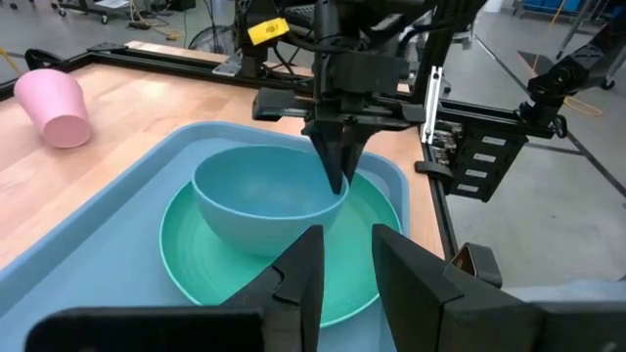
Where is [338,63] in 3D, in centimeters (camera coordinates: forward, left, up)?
(27.8, -2.1, 10.2)

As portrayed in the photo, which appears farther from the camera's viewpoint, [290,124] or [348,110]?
[290,124]

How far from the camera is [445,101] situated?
2.271 feet

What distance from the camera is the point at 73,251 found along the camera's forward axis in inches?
12.68

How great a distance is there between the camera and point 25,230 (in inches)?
13.32

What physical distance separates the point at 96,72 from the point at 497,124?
85.3 cm

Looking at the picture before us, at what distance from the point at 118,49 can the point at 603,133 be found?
3.653 metres

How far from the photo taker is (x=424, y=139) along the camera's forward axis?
587mm

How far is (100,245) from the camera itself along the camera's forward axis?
1.087 ft

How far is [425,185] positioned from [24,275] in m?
0.481

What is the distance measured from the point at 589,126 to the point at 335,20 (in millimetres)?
3602

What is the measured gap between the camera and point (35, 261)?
0.291 m

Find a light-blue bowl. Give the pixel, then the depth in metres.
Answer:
(260, 196), 0.373 metres

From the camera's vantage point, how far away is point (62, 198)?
0.381 metres

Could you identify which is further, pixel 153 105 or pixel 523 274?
pixel 523 274

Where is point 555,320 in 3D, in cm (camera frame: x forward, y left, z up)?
(3.5, -2.7, -1.6)

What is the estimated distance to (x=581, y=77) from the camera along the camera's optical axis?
21.79 inches

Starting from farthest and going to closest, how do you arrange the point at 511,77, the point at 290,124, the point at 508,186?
the point at 511,77 > the point at 508,186 > the point at 290,124
